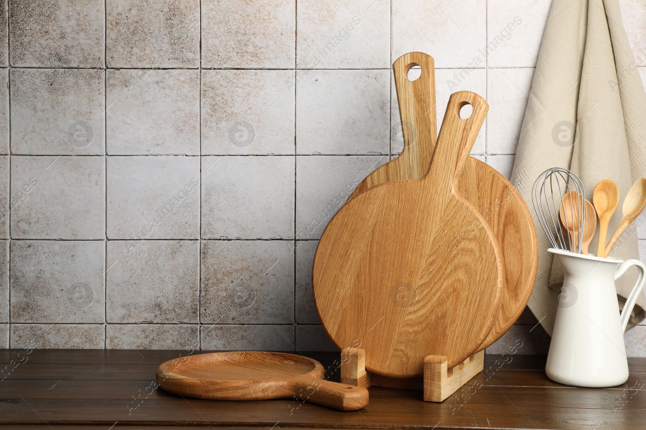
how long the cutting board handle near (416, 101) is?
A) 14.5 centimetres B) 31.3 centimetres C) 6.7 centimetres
A

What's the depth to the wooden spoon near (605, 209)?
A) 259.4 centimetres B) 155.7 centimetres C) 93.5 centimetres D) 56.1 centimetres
C

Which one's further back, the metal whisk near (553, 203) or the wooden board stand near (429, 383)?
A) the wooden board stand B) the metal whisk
B

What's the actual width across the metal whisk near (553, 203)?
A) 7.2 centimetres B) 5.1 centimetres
A

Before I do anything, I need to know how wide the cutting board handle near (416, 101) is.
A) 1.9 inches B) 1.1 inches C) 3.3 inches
A

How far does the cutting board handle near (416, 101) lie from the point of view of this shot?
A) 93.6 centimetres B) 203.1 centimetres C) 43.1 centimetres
A

